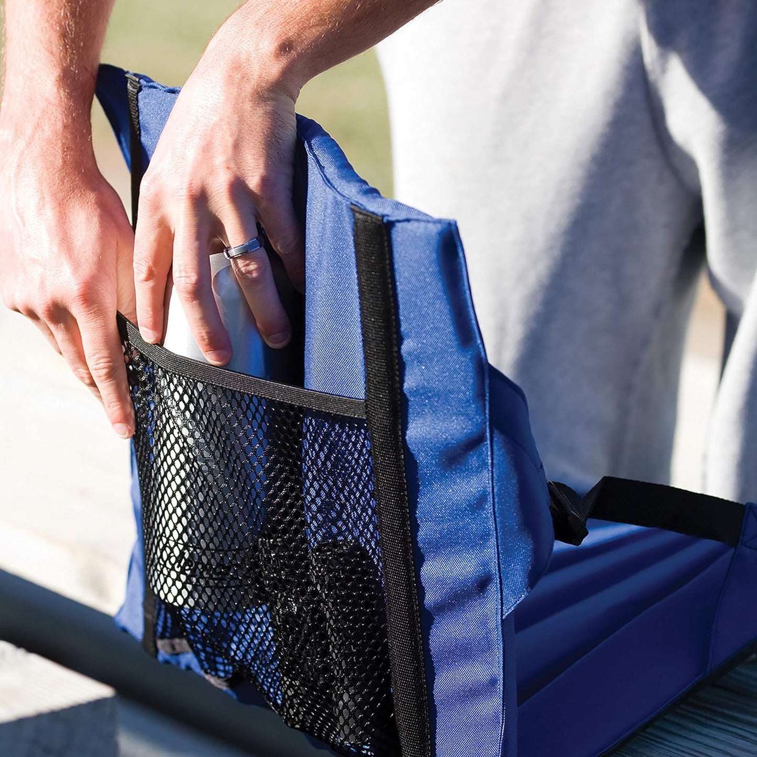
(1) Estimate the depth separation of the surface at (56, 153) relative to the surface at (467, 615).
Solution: 5.3 inches
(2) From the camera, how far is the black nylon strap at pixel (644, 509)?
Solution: 35.4 inches
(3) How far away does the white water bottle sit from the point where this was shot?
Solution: 33.3 inches
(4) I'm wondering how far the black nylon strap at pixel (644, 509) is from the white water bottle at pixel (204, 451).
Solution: 10.7 inches
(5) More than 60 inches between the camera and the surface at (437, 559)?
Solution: no
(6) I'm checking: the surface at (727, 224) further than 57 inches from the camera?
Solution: no
